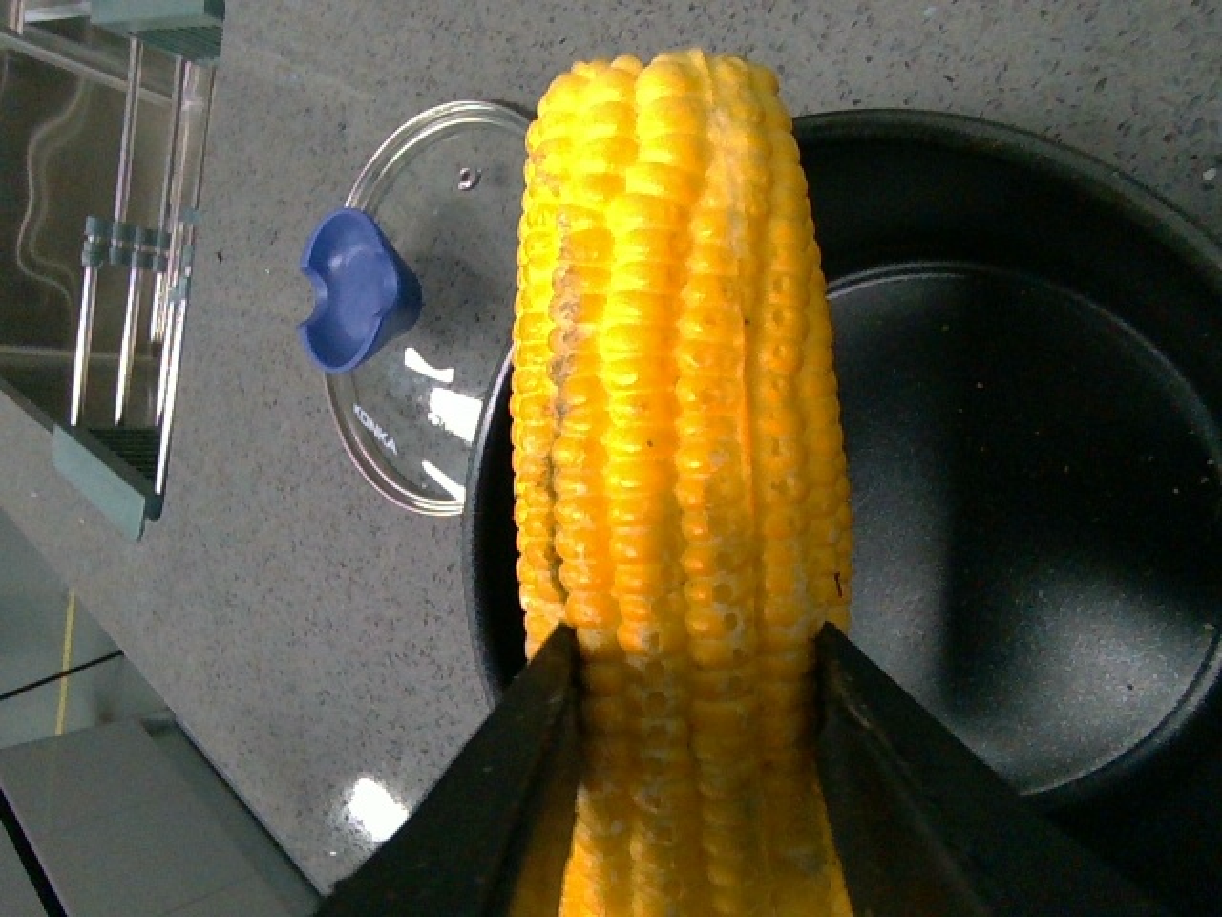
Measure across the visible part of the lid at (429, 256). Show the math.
Physical span ≈ 17.8 cm
Edges: (402, 505), (446, 105)
Span in the image = √((446 − 402)² + (505 − 105)²) = 402 px
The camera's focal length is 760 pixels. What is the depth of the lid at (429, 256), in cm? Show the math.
Depth = focal length × physical span ÷ span in the image = 760 × 17.8 ÷ 402 = 33.7 cm
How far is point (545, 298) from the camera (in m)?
0.10
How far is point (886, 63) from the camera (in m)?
0.21
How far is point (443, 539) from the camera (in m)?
0.33
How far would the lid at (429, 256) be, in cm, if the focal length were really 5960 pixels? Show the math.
Depth = focal length × physical span ÷ span in the image = 5960 × 17.8 ÷ 402 = 263.9 cm
